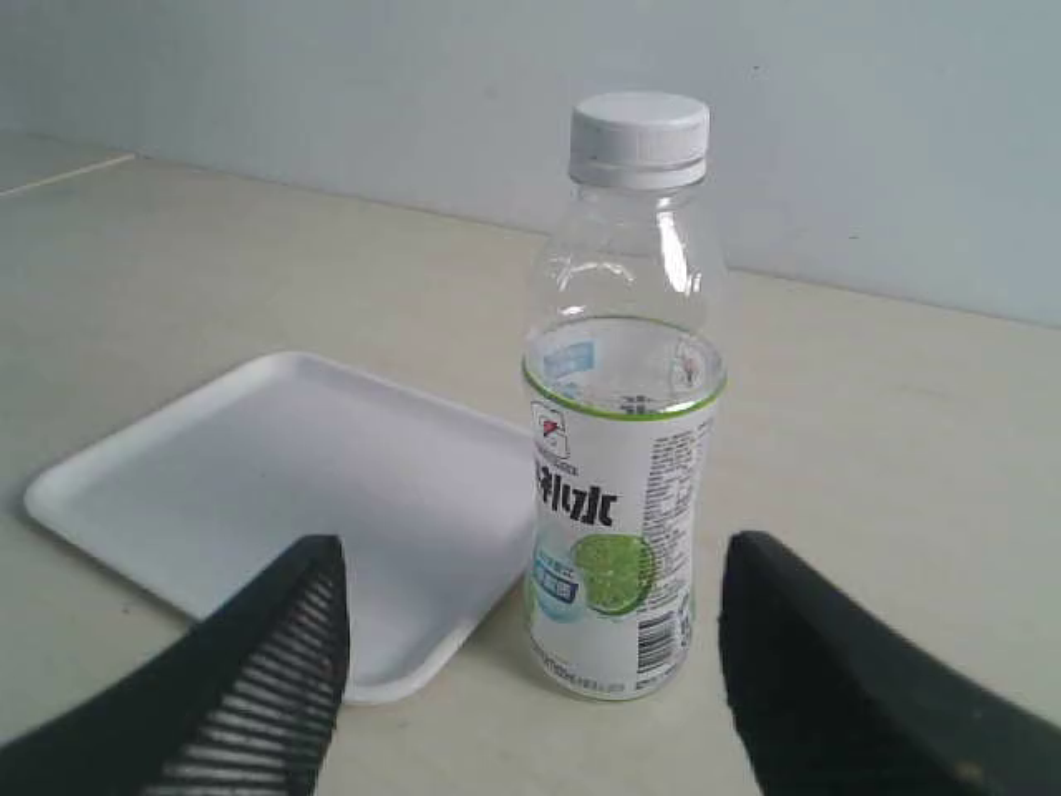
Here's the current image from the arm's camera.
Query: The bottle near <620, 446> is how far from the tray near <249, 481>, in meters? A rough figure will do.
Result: 0.26
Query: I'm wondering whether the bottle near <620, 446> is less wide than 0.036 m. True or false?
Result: False.
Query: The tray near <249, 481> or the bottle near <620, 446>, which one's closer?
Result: bottle
